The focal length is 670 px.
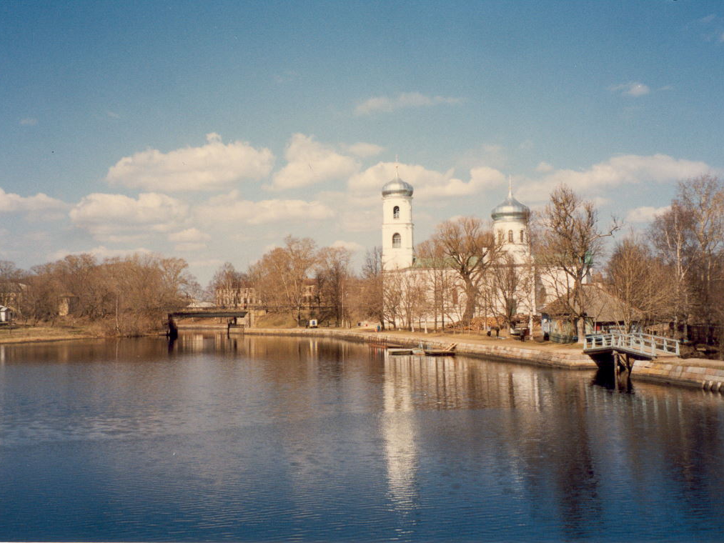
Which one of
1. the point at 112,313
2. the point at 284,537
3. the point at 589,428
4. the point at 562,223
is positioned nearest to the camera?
the point at 284,537

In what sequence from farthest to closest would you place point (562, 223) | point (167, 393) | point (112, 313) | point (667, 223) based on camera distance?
1. point (112, 313)
2. point (667, 223)
3. point (562, 223)
4. point (167, 393)

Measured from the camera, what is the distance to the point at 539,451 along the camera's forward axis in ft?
56.4

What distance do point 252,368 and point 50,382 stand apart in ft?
36.5

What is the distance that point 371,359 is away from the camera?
4459 cm

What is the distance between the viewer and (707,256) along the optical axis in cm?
4286

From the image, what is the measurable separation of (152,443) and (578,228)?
2853 centimetres

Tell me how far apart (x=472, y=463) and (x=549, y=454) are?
219 cm

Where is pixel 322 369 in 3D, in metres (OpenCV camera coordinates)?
(-2.28, 5.68, 38.93)

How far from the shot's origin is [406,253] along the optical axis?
251 feet

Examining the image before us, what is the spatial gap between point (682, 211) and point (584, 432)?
3161 centimetres

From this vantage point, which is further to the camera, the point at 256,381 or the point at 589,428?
the point at 256,381

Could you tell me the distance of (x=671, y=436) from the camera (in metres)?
18.3

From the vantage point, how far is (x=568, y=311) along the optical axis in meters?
39.9

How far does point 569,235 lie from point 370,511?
29951 millimetres

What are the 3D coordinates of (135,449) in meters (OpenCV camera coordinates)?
(-6.17, 4.86, 18.34)

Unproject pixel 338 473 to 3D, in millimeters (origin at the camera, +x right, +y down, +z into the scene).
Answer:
(-546, 4696, 15555)

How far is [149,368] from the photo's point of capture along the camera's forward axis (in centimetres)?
4067

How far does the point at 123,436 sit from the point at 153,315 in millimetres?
58848

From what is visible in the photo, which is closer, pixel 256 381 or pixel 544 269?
pixel 256 381

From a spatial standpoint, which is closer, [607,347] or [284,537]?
[284,537]

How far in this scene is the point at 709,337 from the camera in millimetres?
44927

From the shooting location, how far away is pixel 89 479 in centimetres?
1548
